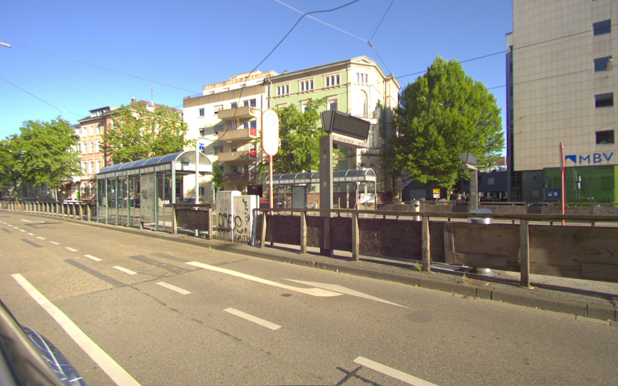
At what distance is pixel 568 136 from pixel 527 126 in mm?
3552

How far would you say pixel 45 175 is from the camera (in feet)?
180

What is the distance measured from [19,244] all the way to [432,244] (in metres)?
12.5

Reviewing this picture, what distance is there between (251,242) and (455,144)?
1155 inches

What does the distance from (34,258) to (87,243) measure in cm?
254

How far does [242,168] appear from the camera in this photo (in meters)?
42.6

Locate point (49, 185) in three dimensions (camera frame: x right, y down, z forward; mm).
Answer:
(-52640, -1275, 66309)

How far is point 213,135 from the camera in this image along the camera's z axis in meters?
45.2

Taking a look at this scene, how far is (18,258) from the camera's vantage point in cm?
800

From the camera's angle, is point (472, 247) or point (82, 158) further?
point (82, 158)

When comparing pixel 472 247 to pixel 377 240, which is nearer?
pixel 472 247

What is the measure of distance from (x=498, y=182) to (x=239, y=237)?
67743mm

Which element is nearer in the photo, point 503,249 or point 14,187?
point 503,249

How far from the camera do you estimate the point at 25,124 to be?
53179 mm

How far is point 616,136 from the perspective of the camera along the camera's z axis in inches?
1259

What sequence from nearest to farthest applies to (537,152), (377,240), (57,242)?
1. (377,240)
2. (57,242)
3. (537,152)

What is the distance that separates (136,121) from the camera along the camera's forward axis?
4647cm

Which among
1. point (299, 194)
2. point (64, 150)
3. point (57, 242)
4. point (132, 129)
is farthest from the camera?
point (64, 150)

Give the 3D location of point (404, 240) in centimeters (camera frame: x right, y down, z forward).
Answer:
(182, 86, 582)

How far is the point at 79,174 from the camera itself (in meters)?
55.5

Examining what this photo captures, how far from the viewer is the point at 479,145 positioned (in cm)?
2821

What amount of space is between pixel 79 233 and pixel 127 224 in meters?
3.30

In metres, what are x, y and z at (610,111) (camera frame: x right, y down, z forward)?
(27.61, -7.04, 28.95)
